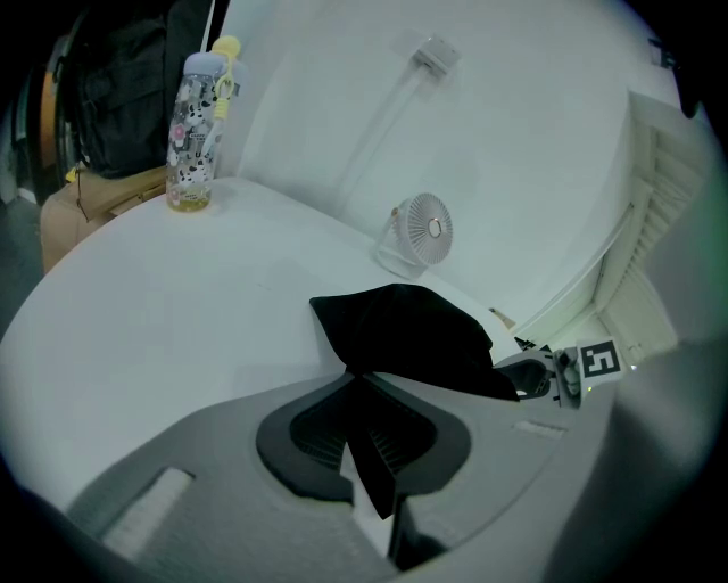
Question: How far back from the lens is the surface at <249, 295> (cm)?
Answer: In camera coordinates, the surface at <249, 295> has a depth of 16 cm.

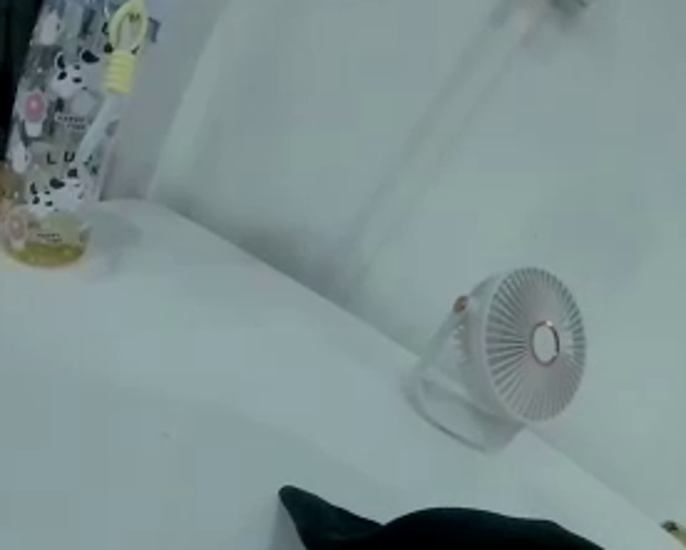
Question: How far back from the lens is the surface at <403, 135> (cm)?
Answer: In camera coordinates, the surface at <403, 135> has a depth of 46 cm.

